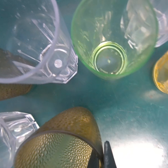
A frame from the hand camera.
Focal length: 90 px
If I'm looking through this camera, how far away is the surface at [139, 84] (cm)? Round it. 14 centimeters.
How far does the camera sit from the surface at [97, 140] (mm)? 87 millimeters.
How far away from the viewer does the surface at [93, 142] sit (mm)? 79 millimeters.
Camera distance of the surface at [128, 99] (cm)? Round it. 14 centimeters.
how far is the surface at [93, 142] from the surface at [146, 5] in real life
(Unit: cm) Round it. 11 centimeters.
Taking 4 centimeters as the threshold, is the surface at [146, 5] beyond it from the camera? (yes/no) Yes.
